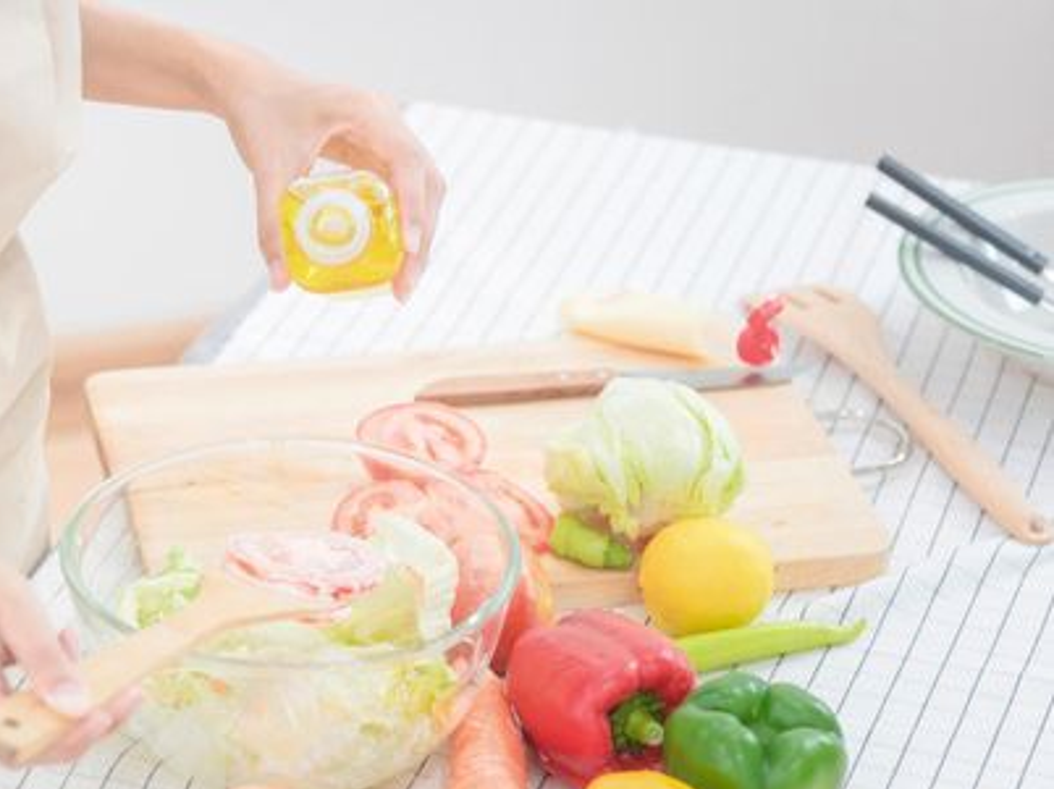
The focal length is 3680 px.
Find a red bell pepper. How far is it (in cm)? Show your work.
Location: (596, 693)
Edge pixels: (515, 709), (693, 677)
Span in pixels = sqrt((693 - 515)^2 + (709 - 677)^2) = 181 px
Real span: about 9.0 cm
Distance = focal length * real span / span in pixels = 3680 * 9.0 / 181 = 183.0 cm
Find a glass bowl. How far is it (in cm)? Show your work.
Location: (292, 667)
Edge pixels: (61, 541), (481, 672)
Span in pixels = sqrt((481 - 61)^2 + (672 - 541)^2) = 440 px
Real span: about 21.7 cm
Distance = focal length * real span / span in pixels = 3680 * 21.7 / 440 = 181.5 cm
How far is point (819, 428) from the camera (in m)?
2.104
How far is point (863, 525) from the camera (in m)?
2.018
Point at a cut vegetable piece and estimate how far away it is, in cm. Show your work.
Location: (651, 323)
Edge pixels: (565, 310), (730, 336)
Span in pixels = sqrt((730 - 565)^2 + (336 - 310)^2) = 167 px
Real span: about 9.9 cm
Distance = focal length * real span / span in pixels = 3680 * 9.9 / 167 = 218.2 cm
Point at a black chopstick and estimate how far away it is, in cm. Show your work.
Location: (960, 252)
Edge pixels: (869, 197), (1052, 302)
Span in pixels = sqrt((1052 - 869)^2 + (302 - 197)^2) = 211 px
Real span: about 12.5 cm
Distance = focal length * real span / span in pixels = 3680 * 12.5 / 211 = 218.0 cm
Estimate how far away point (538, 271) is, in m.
2.327
